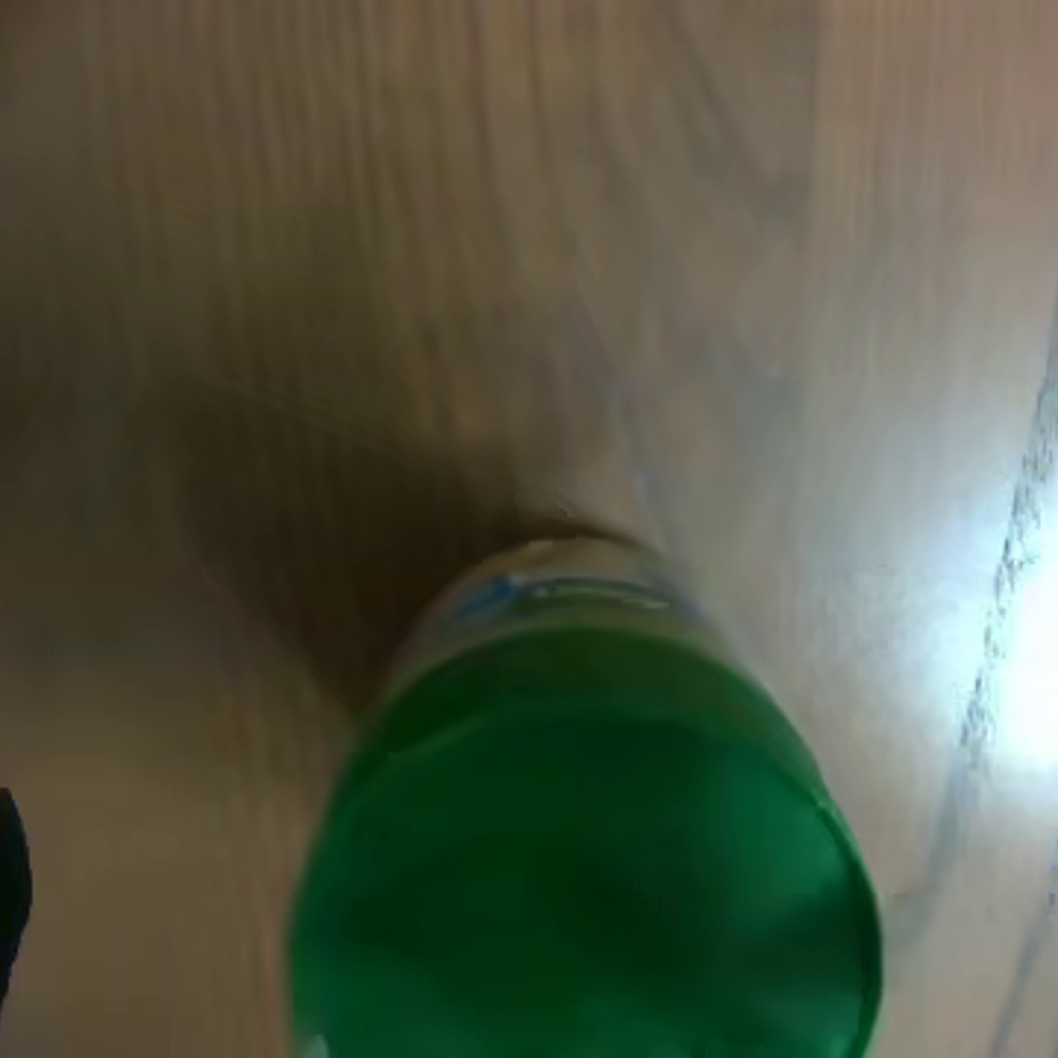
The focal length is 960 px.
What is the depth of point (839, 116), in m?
0.165
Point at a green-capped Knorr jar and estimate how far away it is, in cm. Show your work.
Position in the image: (586, 886)
Edges: (333, 797), (830, 797)
Apparent size = 830 − 333 = 497 px
Physical size ≈ 5.2 cm
Distance from the camera = focal length × physical size / apparent size = 960 × 5.2 / 497 = 10.0 cm
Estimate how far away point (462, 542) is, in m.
0.178
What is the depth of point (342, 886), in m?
0.098
